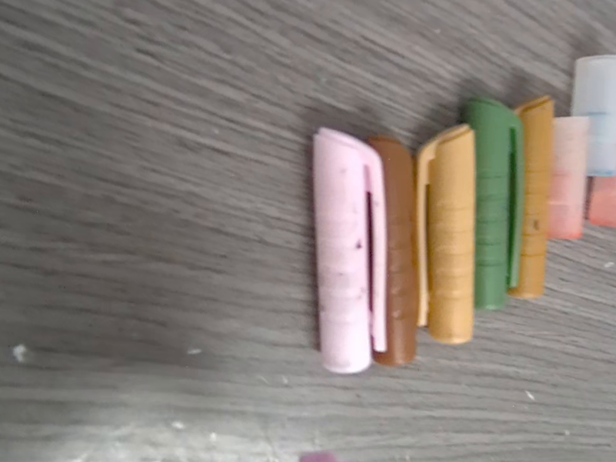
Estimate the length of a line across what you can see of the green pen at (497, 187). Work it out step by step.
Real size: about 5.7 cm
Endpoints: (492, 100), (504, 305)
Size in pixels = sqrt((504 - 492)^2 + (305 - 100)^2) = 205 px
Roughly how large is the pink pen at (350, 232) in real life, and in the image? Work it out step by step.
Real size: about 5.7 cm
Endpoints: (347, 134), (356, 372)
Size in pixels = sqrt((356 - 347)^2 + (372 - 134)^2) = 238 px
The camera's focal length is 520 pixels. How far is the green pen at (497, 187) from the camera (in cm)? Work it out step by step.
Depth = focal length * real size / size in pixels = 520 * 5.7 / 205 = 14.5 cm
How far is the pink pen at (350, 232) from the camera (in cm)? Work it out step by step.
Depth = focal length * real size / size in pixels = 520 * 5.7 / 238 = 12.5 cm
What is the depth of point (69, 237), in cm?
10.9
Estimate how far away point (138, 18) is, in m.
0.109
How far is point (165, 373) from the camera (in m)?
0.124
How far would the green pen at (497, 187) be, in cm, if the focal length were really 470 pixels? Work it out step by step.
Depth = focal length * real size / size in pixels = 470 * 5.7 / 205 = 13.1 cm
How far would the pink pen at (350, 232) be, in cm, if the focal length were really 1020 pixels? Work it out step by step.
Depth = focal length * real size / size in pixels = 1020 * 5.7 / 238 = 24.4 cm
